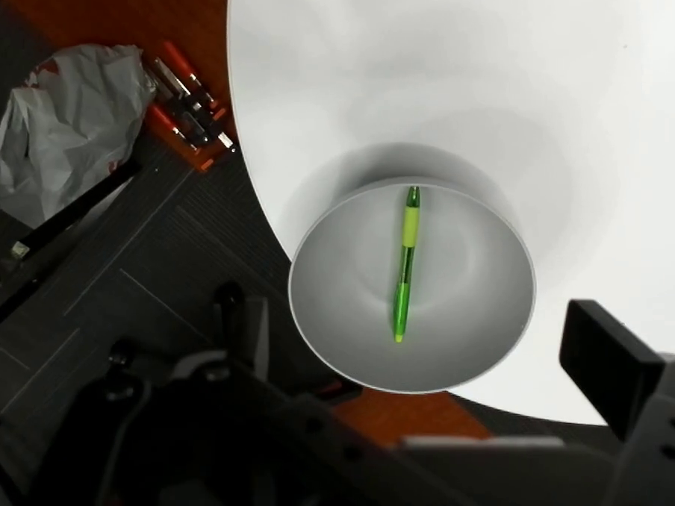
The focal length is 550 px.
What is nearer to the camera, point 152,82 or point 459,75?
point 459,75

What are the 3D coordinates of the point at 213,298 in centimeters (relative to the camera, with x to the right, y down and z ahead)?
(-31.1, 11.4, 136.0)

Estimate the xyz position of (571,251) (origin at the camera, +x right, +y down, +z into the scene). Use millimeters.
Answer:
(180, -1, 433)

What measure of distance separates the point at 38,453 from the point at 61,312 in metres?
0.587

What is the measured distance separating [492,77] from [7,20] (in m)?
1.123

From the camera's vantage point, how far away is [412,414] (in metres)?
1.423

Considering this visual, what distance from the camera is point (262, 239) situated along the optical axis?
50.34 inches

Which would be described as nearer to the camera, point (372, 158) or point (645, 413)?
point (645, 413)

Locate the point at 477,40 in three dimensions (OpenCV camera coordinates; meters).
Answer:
(0.092, -0.141, 0.369)

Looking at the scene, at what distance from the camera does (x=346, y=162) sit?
413 millimetres

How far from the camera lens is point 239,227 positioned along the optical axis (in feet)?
4.159

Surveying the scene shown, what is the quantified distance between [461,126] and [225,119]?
856 millimetres

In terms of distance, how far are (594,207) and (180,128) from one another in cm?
95.3

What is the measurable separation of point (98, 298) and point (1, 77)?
56.1 cm

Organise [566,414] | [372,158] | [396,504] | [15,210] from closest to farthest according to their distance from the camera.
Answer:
1. [396,504]
2. [372,158]
3. [566,414]
4. [15,210]

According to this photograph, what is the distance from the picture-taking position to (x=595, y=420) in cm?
50.9

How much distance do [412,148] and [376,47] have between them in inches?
2.98

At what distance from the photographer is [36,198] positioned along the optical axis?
1.030 m

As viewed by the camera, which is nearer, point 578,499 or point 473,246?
point 578,499

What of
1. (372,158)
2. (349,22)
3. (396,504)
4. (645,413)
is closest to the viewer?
(396,504)

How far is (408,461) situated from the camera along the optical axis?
82 millimetres

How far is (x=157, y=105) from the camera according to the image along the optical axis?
1.152m

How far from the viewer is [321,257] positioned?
40.6cm
